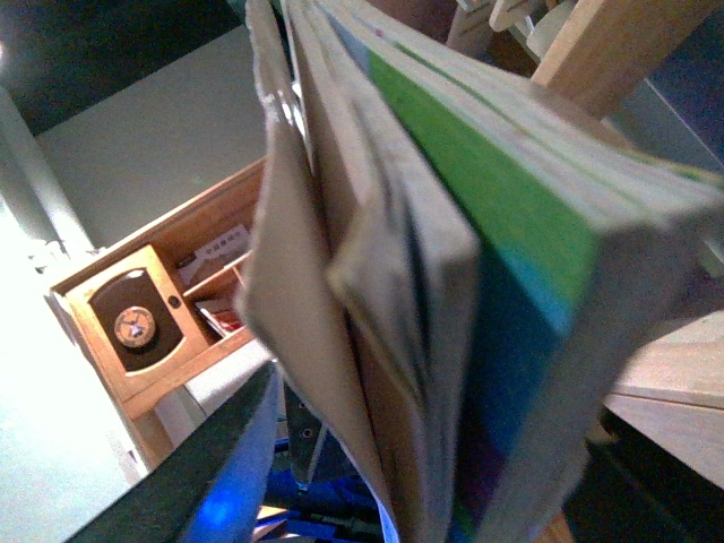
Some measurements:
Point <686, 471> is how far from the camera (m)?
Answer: approximately 0.067 m
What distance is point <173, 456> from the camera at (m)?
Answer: approximately 0.070 m
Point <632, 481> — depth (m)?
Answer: approximately 0.066 m
